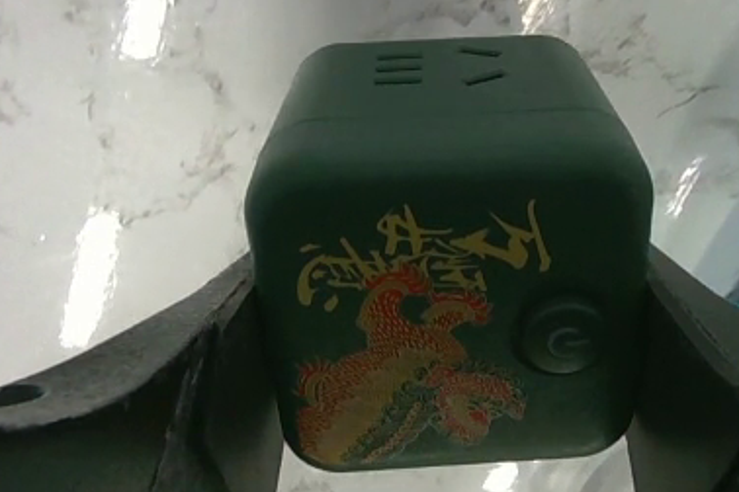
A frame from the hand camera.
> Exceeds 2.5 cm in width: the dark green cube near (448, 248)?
yes
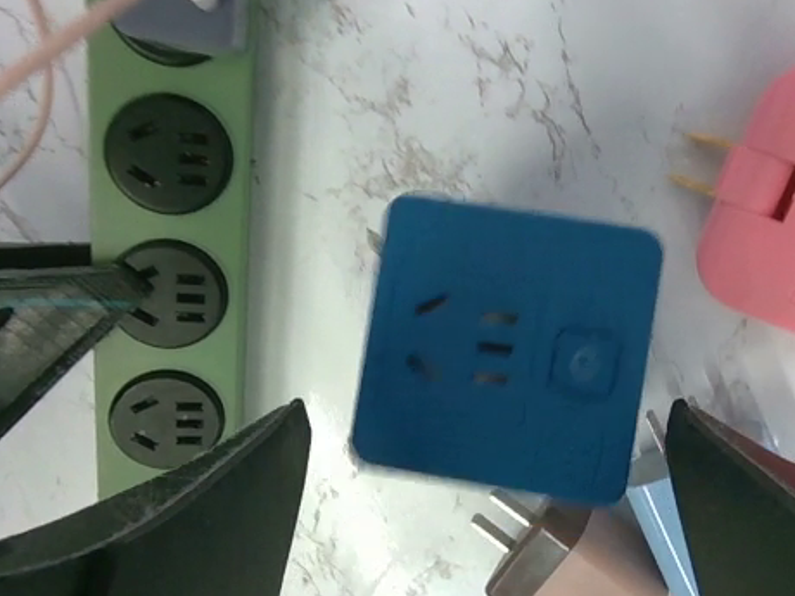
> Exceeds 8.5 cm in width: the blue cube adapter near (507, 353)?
no
